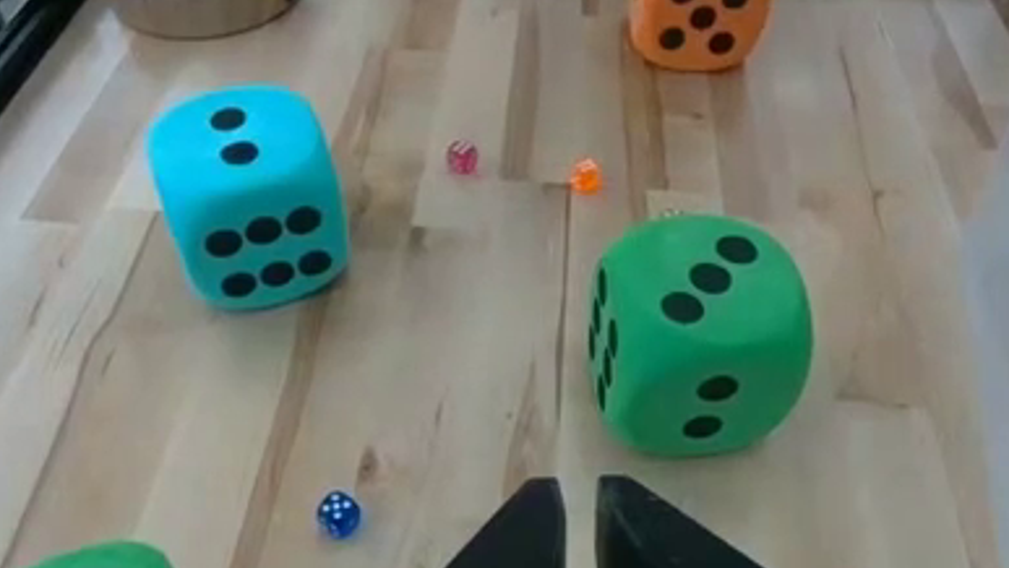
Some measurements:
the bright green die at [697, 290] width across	9 cm.
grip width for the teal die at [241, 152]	8 cm.
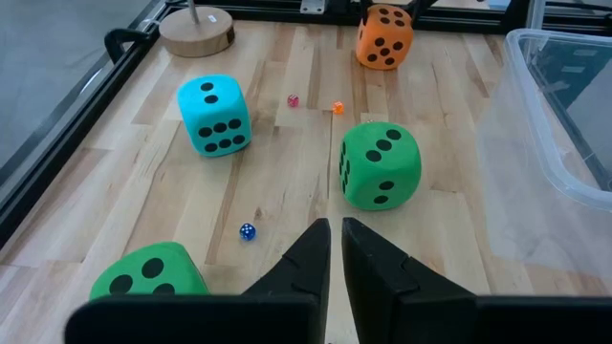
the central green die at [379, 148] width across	9 cm.
